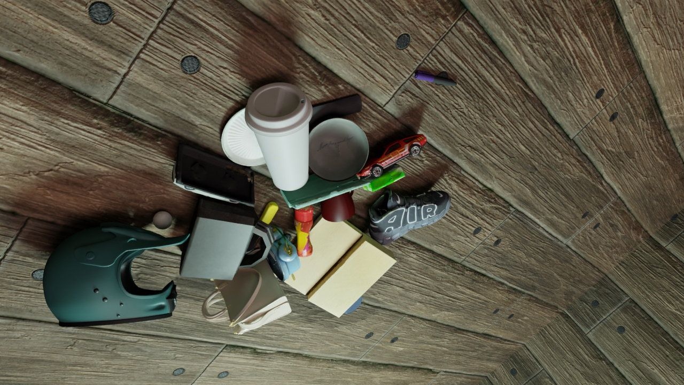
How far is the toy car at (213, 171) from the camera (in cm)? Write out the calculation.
Opposite edges: (175, 164), (254, 193)
Actual span across the line of sight: about 18.1 cm
Span in the image = sqrt((254 - 175)^2 + (193 - 164)^2) = 84 px
Focal length: about 490 px
Distance from the camera = focal length * actual span / span in the image = 490 * 18.1 / 84 = 105.6 cm
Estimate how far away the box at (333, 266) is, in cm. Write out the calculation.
Opposite edges: (315, 220), (388, 270)
Actual span across the line of sight: about 24.6 cm
Span in the image = sqrt((388 - 315)^2 + (270 - 220)^2) = 88 px
Distance from the camera = focal length * actual span / span in the image = 490 * 24.6 / 88 = 137.0 cm
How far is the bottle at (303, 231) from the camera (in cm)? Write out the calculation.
Opposite edges: (304, 207), (304, 257)
Actual span across the line of sight: about 12.7 cm
Span in the image = 257 - 207 = 50 px
Distance from the camera = focal length * actual span / span in the image = 490 * 12.7 / 50 = 124.5 cm
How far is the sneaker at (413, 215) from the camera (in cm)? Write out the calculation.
Opposite edges: (368, 232), (449, 194)
Actual span across the line of sight: about 24.7 cm
Span in the image = sqrt((449 - 368)^2 + (232 - 194)^2) = 89 px
Distance from the camera = focal length * actual span / span in the image = 490 * 24.7 / 89 = 136.0 cm
